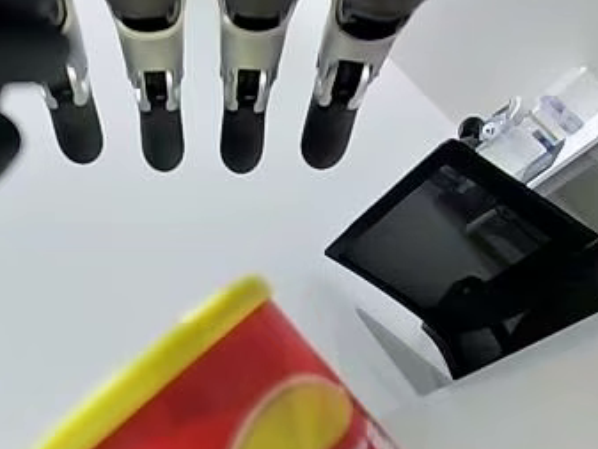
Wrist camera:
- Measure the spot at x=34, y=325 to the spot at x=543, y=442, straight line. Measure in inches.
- 21.9 in
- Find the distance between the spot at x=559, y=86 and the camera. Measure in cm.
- 188.0 cm
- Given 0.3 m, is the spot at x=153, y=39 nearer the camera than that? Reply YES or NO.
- YES
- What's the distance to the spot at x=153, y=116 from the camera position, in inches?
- 7.0 in
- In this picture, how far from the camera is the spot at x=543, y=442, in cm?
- 41.6 cm
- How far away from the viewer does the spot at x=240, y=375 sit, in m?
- 0.105 m
